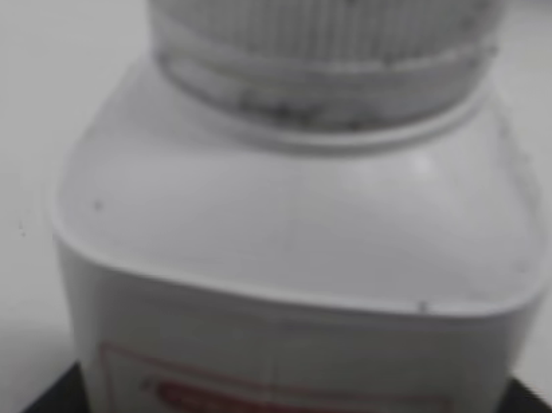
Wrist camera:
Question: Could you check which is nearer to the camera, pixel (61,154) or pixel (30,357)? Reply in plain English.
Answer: Pixel (30,357) is the nearer one.

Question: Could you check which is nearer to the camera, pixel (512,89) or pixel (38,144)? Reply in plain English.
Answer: Pixel (38,144) is the nearer one.

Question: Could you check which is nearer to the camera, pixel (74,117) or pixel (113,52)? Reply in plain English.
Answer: Pixel (74,117) is the nearer one.

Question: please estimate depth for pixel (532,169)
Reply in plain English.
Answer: Approximately 0.225 m.

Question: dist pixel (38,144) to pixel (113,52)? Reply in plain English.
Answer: Looks like 0.065 m.

